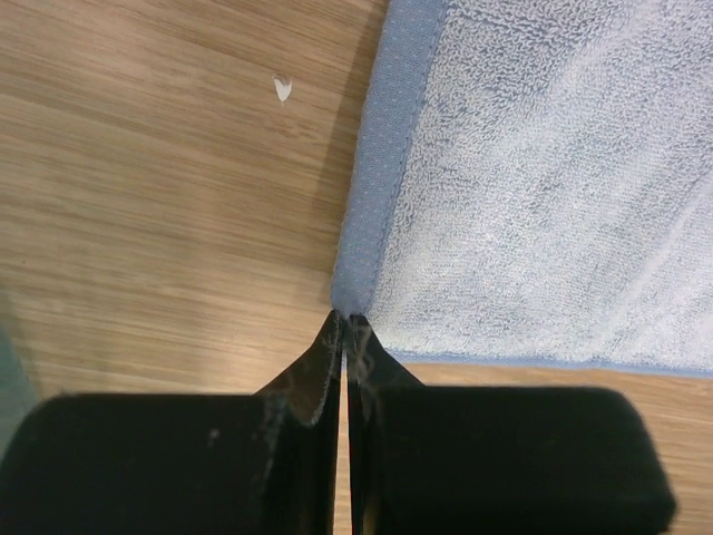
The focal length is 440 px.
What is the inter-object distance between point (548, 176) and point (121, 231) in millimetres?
145

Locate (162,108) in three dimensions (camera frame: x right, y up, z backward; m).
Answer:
(-0.056, 0.046, -0.125)

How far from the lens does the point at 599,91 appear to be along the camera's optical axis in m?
0.137

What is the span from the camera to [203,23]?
11.4 centimetres

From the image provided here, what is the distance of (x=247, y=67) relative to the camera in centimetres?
12.1

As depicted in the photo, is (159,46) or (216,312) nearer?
(159,46)

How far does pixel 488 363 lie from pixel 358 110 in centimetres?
12.6

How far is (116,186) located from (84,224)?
0.019 m

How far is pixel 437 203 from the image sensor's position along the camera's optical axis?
0.495ft

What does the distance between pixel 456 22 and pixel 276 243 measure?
0.088 meters

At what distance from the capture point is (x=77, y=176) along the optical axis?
13.2 centimetres

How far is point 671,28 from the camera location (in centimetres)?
12.9

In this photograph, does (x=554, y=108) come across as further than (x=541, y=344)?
No

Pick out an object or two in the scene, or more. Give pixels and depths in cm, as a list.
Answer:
- small white fleck (283, 86): 12.5 cm
- blue towel (536, 201): 15.5 cm

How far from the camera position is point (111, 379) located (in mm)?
178

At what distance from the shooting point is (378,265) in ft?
0.528

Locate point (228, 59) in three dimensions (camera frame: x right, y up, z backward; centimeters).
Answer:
(-3.5, 5.8, -12.0)

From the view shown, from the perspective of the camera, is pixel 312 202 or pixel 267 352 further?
pixel 267 352
